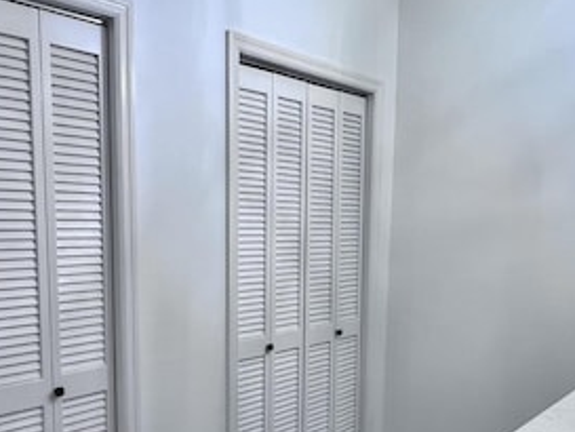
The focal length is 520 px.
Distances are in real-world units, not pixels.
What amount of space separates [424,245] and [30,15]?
208cm

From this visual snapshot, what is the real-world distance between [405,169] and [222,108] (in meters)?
1.23

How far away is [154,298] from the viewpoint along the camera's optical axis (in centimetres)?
176

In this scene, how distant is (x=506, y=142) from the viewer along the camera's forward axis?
8.55 feet

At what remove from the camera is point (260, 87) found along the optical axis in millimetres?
2255

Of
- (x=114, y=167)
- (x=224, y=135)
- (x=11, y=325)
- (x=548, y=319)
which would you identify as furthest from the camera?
(x=548, y=319)

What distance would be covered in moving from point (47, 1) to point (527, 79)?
202cm

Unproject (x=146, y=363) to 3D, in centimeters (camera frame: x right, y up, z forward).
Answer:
(-51, -53, 172)

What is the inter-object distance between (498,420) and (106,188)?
2098 millimetres

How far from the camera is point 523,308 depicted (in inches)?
98.6

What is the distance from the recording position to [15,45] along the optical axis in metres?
1.48

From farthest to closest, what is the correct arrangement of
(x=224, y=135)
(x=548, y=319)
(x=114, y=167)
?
1. (x=548, y=319)
2. (x=224, y=135)
3. (x=114, y=167)

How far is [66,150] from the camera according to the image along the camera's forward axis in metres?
1.58

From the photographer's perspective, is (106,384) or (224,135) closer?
(106,384)

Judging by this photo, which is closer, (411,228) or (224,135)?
(224,135)

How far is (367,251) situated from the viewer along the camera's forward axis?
110 inches

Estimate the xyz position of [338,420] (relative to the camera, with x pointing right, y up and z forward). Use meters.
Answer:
(0.24, -1.08, 2.63)

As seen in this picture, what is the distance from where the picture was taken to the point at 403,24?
295 cm

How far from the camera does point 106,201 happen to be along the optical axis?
1.68 metres

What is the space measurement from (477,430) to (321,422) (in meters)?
0.75

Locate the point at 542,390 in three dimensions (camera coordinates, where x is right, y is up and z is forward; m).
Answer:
(1.11, -0.81, 2.43)

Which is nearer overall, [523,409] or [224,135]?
[224,135]

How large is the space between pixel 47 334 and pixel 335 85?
5.88 ft
